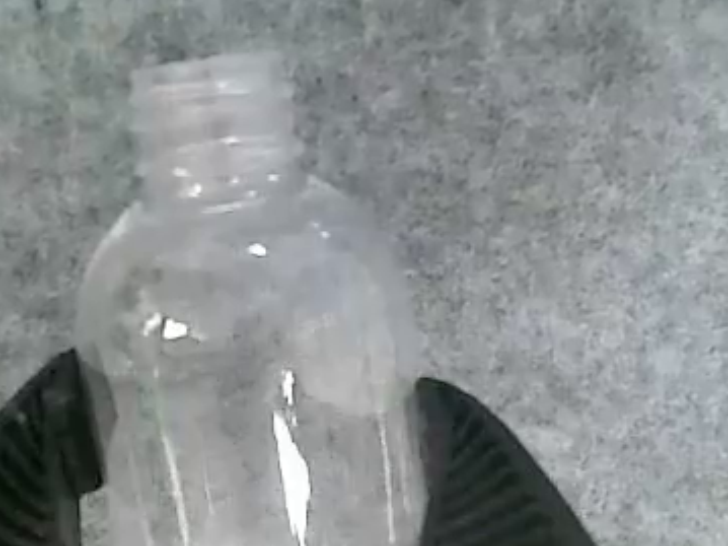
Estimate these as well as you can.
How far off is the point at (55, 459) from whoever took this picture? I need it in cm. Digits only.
10.7
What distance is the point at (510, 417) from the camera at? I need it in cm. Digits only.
17.1
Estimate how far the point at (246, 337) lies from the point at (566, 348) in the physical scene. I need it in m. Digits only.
0.065
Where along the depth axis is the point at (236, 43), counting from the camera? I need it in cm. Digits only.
14.2
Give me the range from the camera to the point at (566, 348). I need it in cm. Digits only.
17.1
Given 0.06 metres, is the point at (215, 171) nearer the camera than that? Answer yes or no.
no
